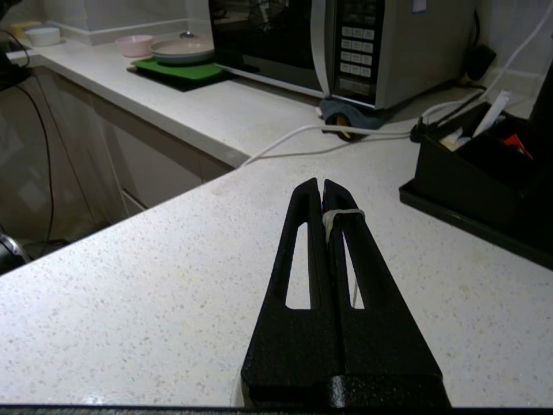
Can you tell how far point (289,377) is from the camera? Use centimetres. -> about 6.8 cm
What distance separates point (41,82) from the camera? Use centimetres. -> about 133.6 cm
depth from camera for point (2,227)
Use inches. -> about 56.6 in
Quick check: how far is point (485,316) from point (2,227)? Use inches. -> about 64.9 in
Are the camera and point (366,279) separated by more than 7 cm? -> yes
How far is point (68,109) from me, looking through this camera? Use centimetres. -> about 140.4 cm
